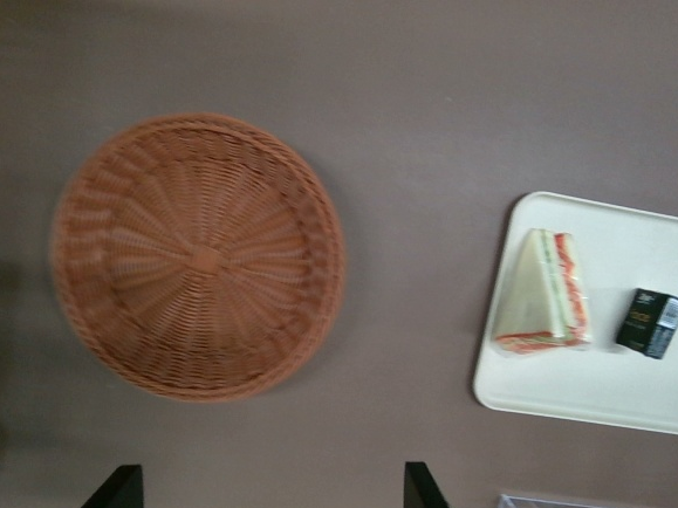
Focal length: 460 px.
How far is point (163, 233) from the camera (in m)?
0.490
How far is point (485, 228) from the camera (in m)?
0.526
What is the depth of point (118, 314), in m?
0.492
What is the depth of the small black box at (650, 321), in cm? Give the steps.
Physical span ≈ 7.0 cm
Opposite edges: (638, 351), (662, 294)
Apparent span = √((662 − 638)² + (351 − 294)²) = 62 px
Distance from the camera = focal length × physical span ÷ apparent span = 460 × 7.0 ÷ 62 = 51.9 cm
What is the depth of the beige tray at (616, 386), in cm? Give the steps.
Physical span ≈ 26.8 cm
Opposite edges: (589, 421), (618, 207)
Apparent span = √((618 − 589)² + (421 − 207)²) = 216 px
Distance from the camera = focal length × physical span ÷ apparent span = 460 × 26.8 ÷ 216 = 57.1 cm
